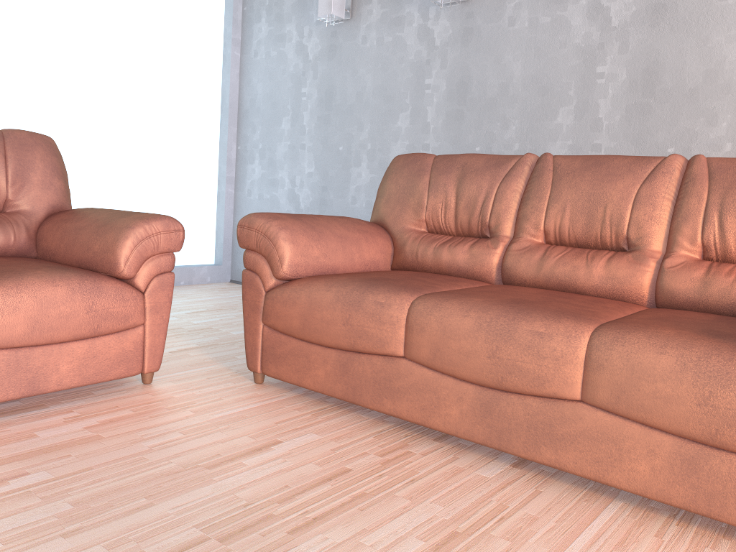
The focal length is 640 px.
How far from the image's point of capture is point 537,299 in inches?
77.9

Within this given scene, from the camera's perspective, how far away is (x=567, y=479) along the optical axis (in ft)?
5.79

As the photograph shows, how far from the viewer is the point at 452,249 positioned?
2.54 m

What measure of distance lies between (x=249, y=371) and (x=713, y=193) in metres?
1.82

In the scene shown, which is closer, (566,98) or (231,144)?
(566,98)

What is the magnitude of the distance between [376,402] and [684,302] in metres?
1.03

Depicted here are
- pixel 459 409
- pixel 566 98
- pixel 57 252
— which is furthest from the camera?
pixel 566 98

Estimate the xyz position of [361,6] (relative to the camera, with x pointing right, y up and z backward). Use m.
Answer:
(-0.04, 1.78, -4.19)

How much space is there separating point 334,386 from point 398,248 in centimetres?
80

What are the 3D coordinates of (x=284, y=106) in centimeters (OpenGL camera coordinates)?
(-61, 124, -467)

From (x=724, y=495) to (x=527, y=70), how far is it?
2.63 meters

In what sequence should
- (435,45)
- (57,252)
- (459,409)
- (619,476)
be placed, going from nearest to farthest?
(619,476)
(459,409)
(57,252)
(435,45)

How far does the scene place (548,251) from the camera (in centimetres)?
234

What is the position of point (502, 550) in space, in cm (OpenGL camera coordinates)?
(29, -59, -137)

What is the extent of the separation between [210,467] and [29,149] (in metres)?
1.65

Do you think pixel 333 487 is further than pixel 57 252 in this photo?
No

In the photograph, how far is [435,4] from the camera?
12.6ft

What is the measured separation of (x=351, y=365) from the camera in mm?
2116

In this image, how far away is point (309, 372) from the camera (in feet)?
7.33

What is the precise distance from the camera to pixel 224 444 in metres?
1.84

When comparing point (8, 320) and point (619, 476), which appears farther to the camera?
point (8, 320)

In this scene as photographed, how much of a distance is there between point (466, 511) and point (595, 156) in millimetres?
1498

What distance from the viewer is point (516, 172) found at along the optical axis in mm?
2555
